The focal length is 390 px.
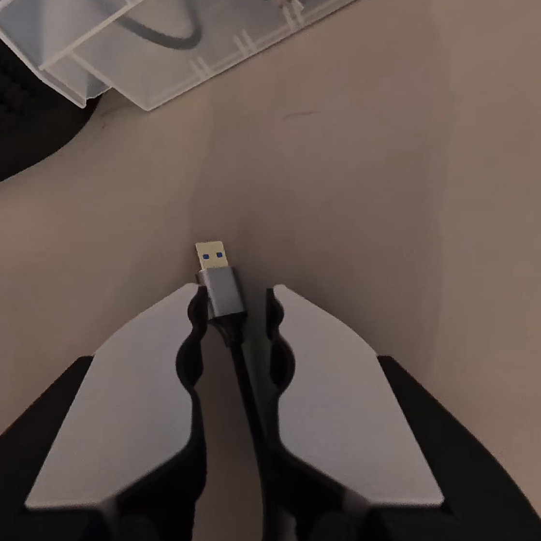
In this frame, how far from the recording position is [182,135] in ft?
0.66

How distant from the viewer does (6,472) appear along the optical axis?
2.39 inches

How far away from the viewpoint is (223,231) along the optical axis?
175mm

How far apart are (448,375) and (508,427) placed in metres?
0.02

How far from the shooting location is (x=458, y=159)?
14.5 cm

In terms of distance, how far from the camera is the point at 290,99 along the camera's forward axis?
180 mm

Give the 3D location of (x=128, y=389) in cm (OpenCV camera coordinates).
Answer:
(-3.2, 2.7, 8.1)

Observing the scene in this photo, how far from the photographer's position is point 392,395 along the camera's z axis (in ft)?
0.28

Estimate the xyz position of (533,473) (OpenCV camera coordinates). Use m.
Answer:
(0.073, 0.059, 0.111)

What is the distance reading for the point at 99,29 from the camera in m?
0.16

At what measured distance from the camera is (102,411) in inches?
2.94

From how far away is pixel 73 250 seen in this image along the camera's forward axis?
0.690 ft

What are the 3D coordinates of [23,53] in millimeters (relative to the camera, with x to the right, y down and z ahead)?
(-101, -86, 159)
